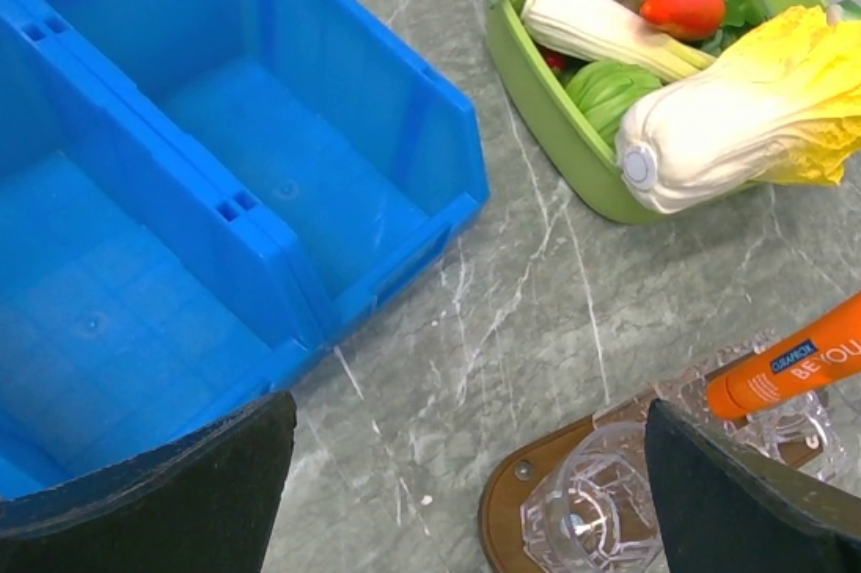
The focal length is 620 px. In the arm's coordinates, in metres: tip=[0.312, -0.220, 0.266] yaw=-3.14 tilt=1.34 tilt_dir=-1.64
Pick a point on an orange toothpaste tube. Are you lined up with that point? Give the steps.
Orange toothpaste tube: at (860, 338)
Where the gripper would land if it went straight down: (355, 542)
Offset right in the picture ≈ 0.211 m
Offset up in the picture ≈ 0.083 m
Picture right, in the arm's axes = (cos(yaw), sin(yaw)) = (cos(-3.14), sin(-3.14)) = (-1.000, -0.002)
Picture up, in the arm's axes = (-sin(yaw), cos(yaw)) = (0.002, -1.000)
Move = offset right · picture right + offset up · picture up = 0.211 · (-1.000, -0.002) + 0.083 · (0.002, -1.000) = (-0.211, -0.083) m
Target = tip + move = (0.312, -0.220) + (-0.211, -0.083) = (0.101, -0.303) m
Distance to move = √((-0.211)² + (-0.083)²) = 0.227 m
Lined up (within 0.02 m)? 0.227 ≥ 0.02, so no
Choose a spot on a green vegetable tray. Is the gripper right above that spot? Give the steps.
Green vegetable tray: at (580, 154)
Where the gripper would land if it went straight down: (355, 542)
Offset right in the picture ≈ 0.129 m
Offset up in the picture ≈ 0.280 m
Picture right, in the arm's axes = (cos(yaw), sin(yaw)) = (cos(-3.14), sin(-3.14)) = (-1.000, -0.002)
Picture up, in the arm's axes = (-sin(yaw), cos(yaw)) = (0.002, -1.000)
Move = offset right · picture right + offset up · picture up = 0.129 · (-1.000, -0.002) + 0.280 · (0.002, -1.000) = (-0.128, -0.280) m
Target = tip + move = (0.312, -0.220) + (-0.128, -0.280) = (0.184, -0.500) m
Distance to move = √((-0.128)² + (-0.280)²) = 0.308 m
Lined up (within 0.02 m)? 0.308 ≥ 0.02, so no
